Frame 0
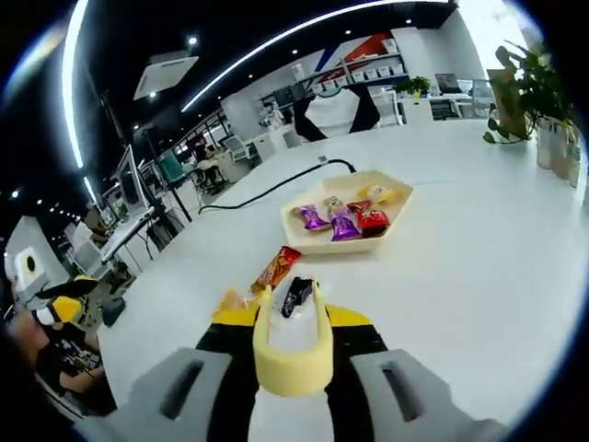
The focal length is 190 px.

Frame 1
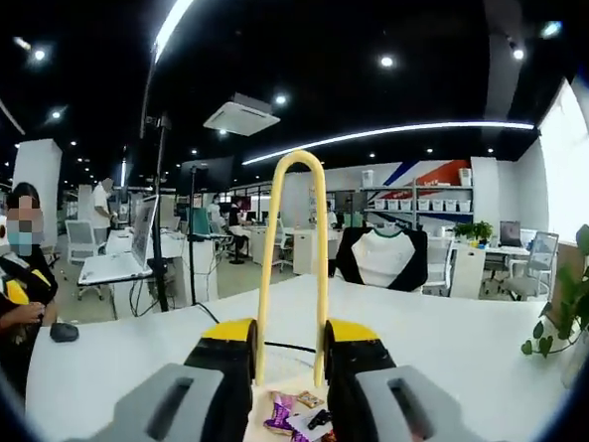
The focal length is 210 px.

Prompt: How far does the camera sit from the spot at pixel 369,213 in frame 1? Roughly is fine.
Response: About 490cm from the camera.

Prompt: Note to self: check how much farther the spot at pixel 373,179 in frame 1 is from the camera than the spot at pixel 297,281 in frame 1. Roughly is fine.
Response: Depth difference is 410cm.

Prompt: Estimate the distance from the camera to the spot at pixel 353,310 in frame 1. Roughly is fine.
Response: I'd estimate 62cm.

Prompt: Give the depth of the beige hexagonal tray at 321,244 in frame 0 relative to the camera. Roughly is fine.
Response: Maybe 23cm.

